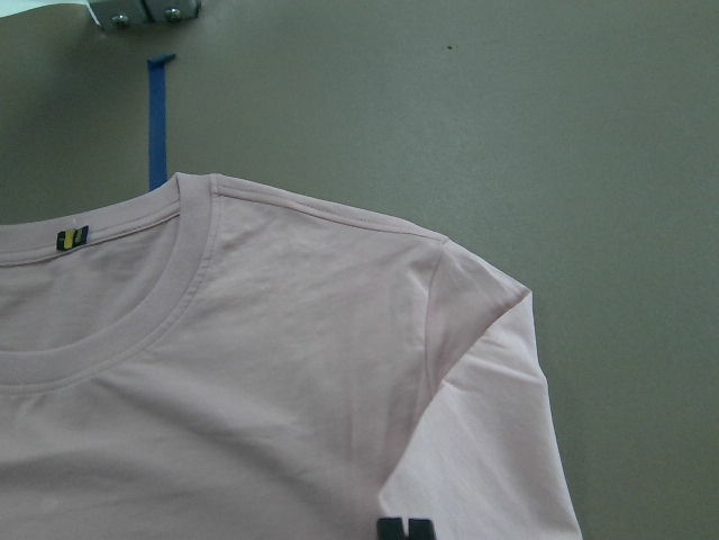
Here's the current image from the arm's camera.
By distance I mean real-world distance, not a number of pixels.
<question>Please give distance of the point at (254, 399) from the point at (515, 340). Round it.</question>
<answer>13 cm</answer>
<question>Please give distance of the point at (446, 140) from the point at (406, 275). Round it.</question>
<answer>9 cm</answer>
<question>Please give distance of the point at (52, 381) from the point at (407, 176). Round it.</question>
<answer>21 cm</answer>
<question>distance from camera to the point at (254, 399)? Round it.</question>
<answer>25 cm</answer>
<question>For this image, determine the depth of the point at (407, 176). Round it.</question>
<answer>30 cm</answer>
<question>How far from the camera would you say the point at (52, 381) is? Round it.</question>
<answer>25 cm</answer>
